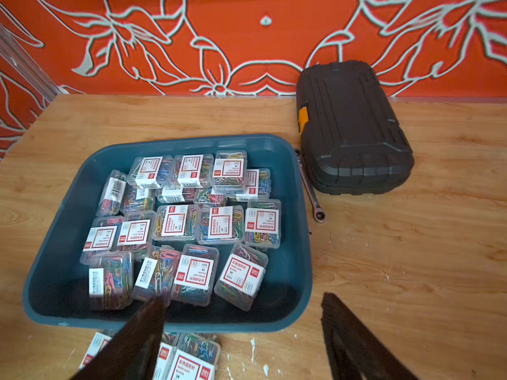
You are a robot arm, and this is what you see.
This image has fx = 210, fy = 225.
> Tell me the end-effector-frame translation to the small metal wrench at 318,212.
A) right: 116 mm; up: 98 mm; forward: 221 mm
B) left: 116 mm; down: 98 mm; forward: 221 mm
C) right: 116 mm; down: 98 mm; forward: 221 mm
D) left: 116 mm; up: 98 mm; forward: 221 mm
C)
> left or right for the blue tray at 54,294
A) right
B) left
B)
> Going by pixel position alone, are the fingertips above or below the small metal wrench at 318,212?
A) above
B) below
B)
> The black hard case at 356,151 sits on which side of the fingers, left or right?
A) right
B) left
A)
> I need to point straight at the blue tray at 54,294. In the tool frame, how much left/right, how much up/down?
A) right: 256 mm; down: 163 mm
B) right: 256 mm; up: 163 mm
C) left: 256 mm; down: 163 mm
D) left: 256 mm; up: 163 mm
C)
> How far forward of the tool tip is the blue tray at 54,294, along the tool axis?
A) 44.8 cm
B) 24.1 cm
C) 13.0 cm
C)
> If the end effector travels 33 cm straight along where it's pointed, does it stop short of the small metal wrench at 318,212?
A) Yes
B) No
B)
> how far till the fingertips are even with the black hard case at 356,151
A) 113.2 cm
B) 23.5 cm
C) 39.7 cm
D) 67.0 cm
B)
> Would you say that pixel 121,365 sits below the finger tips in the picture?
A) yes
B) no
A)
